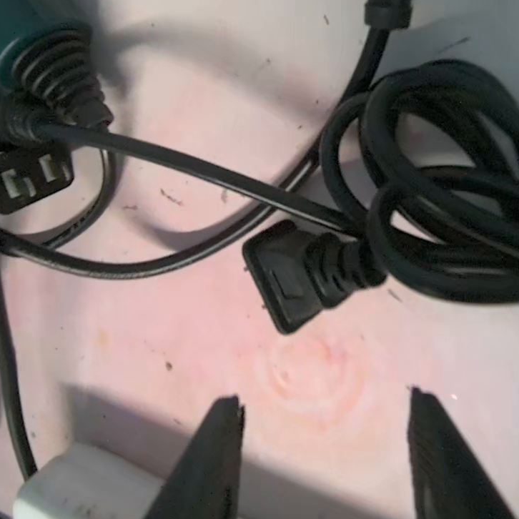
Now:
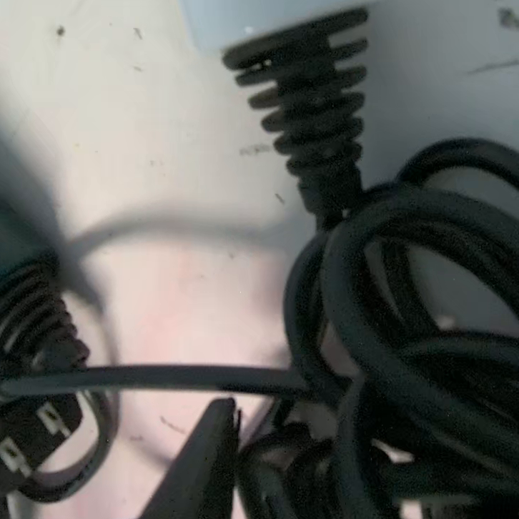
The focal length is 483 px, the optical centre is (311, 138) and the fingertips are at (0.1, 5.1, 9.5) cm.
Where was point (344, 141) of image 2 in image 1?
out of view
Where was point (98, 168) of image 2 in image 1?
out of view
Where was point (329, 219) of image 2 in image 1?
[380, 30]
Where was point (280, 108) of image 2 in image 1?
out of view
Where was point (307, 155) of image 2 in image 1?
out of view
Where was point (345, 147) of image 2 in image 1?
out of view
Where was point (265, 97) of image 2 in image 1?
out of view
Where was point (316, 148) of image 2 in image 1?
out of view
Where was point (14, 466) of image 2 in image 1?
[16, 194]
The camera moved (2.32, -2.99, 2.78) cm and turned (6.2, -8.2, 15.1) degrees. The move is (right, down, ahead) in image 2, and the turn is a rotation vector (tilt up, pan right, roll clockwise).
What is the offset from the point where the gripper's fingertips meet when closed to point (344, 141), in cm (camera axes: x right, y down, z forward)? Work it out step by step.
In image 1: out of view, so can't triangulate
Estimated depth ≈ 8.0 cm
Right of the camera = (x - centre x) · depth / focal length = (344 - 311) · 8.0 / 483 = 0.5 cm
Down from the camera = (y - centre y) · depth / focal length = (141 - 138) · 8.0 / 483 = 0.0 cm
Offset = (right, down, depth) - fingertips = (0.5, 0.0, 8.0) - (0.1, 5.1, 9.5) = (0.4, -5.1, -1.5) cm
Is that point where the fingertips would close? no
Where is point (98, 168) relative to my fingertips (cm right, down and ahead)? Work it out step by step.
In image 1: out of view, so can't triangulate
Estimated depth ≈ 13.4 cm
Right of the camera = (x - centre x) · depth / focal length = (98 - 311) · 13.4 / 483 = -5.9 cm
Down from the camera = (y - centre y) · depth / focal length = (168 - 138) · 13.4 / 483 = 0.8 cm
Offset = (right, down, depth) - fingertips = (-5.9, 0.8, 13.4) - (0.1, 5.1, 9.5) = (-6.0, -4.3, 3.9) cm
Is that point where the fingertips would close? no
